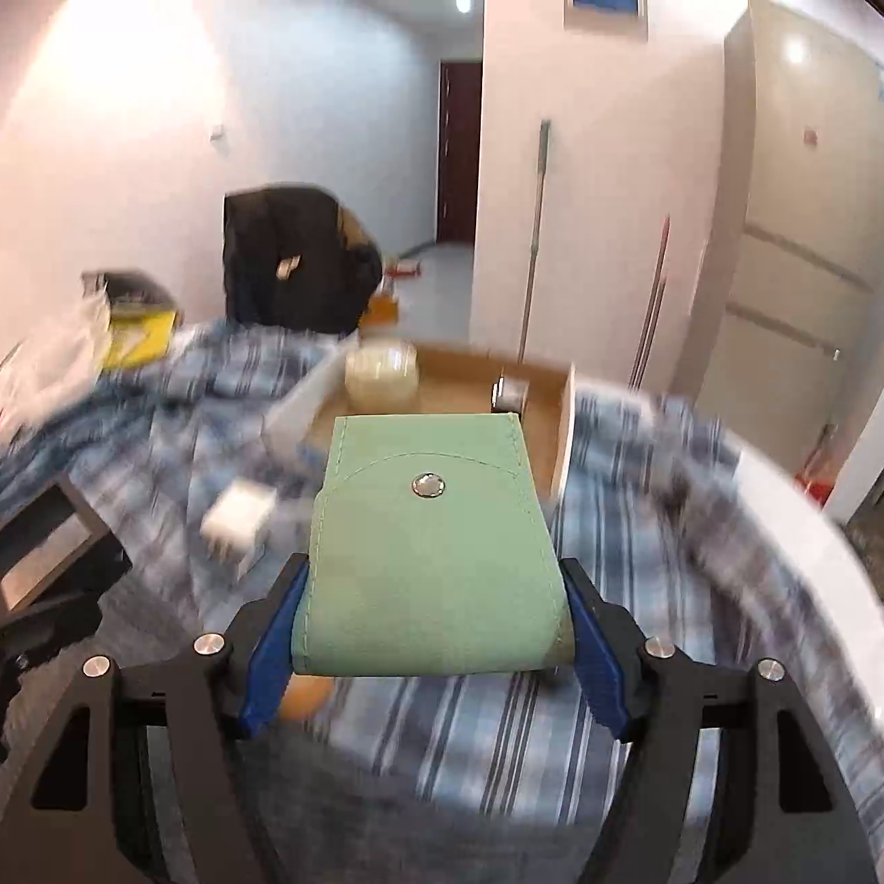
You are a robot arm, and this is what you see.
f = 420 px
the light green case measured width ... 6.7 cm
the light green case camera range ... 10.4 cm
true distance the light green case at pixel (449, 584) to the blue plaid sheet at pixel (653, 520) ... 26.9 cm
